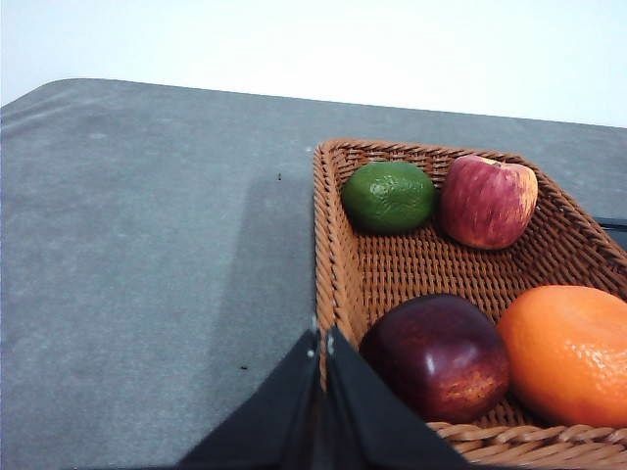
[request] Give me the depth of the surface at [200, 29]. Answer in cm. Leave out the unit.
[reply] 64.8
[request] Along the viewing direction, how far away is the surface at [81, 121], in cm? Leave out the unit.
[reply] 53.4
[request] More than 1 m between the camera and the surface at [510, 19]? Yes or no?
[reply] No.
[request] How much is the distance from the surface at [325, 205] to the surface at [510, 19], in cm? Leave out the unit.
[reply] 53.5
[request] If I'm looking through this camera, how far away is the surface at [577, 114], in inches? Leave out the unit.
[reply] 28.9
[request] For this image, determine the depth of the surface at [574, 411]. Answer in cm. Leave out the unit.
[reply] 20.0
